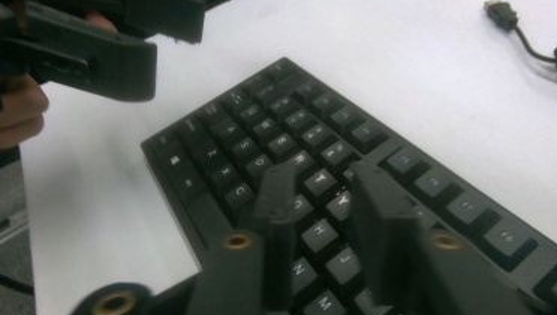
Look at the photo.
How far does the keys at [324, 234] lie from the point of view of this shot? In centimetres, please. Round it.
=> In this image, the depth of the keys at [324, 234] is roughly 15 cm.
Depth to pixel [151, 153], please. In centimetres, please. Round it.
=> From the lens, pixel [151, 153] is about 22 cm away.
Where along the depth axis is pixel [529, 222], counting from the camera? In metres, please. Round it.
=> Seen from the camera, pixel [529, 222] lies at a depth of 0.15 m.
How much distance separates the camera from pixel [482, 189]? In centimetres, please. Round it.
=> Pixel [482, 189] sits 17 cm from the camera.
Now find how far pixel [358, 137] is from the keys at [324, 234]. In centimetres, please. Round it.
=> The segment joining the keys at [324, 234] and pixel [358, 137] has a length of 6 cm.
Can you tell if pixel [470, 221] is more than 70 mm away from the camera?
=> yes
